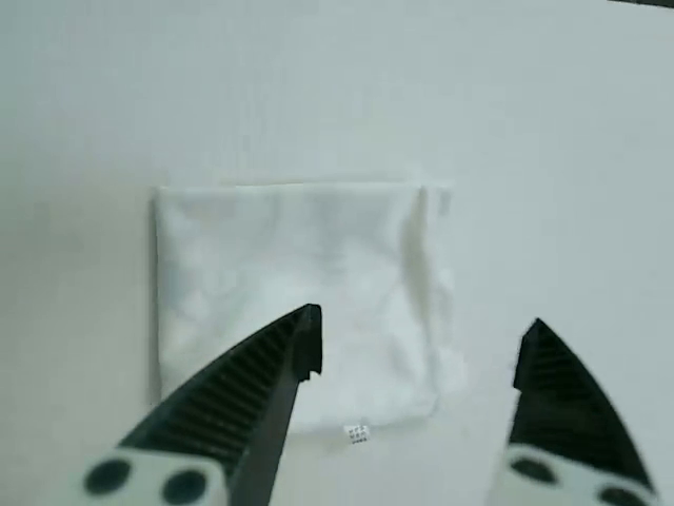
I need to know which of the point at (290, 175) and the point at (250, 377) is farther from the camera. The point at (290, 175) sits farther back.
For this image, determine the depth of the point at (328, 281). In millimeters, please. The camera is 277 mm from the point at (328, 281).
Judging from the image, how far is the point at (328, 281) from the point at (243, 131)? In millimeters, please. 110 mm
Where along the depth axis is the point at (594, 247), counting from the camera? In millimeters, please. Roughly 332 mm from the viewpoint.
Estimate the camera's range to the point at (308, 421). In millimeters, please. Depth: 257 mm.
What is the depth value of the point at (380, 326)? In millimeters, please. The point at (380, 326) sits about 274 mm away.
